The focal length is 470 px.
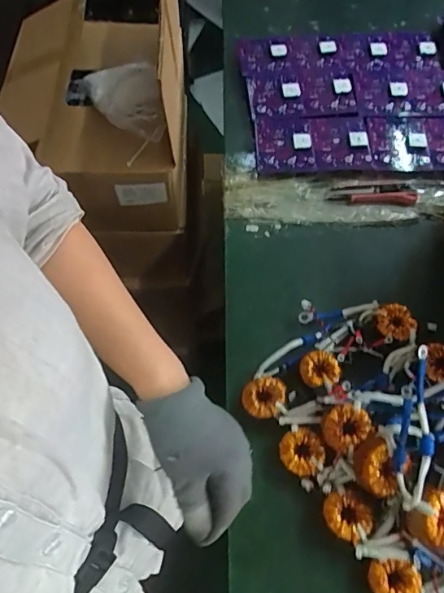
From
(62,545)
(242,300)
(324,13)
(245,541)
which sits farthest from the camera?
(324,13)

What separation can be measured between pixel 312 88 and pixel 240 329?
0.530 metres

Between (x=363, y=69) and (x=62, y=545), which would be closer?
(x=62, y=545)

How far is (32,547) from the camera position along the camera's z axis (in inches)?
10.43

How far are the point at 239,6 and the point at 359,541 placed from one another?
1.151 metres

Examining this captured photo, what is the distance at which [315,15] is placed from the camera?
3.664 feet

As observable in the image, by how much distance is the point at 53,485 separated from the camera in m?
0.272

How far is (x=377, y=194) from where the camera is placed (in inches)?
31.62

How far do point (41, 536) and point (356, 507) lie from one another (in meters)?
0.378

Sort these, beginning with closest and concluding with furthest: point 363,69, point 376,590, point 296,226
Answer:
1. point 376,590
2. point 296,226
3. point 363,69

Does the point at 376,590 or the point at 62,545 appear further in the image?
the point at 376,590

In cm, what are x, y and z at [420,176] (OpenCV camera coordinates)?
(35.5, -21.4, 83.5)

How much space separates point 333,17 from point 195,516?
1.116 meters

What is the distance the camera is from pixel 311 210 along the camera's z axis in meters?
0.814

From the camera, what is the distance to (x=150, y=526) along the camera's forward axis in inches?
17.14

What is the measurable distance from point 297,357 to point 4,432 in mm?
473

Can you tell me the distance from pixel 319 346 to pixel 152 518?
0.331 m

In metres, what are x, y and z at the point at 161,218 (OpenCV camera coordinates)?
(-0.116, -0.149, 0.918)

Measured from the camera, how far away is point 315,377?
61.4cm

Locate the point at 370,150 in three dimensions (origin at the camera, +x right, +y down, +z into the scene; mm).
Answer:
(264, -259, 836)

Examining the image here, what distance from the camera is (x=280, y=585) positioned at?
1.718 feet

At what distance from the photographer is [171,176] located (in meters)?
0.815

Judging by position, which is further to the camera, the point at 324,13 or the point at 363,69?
the point at 324,13
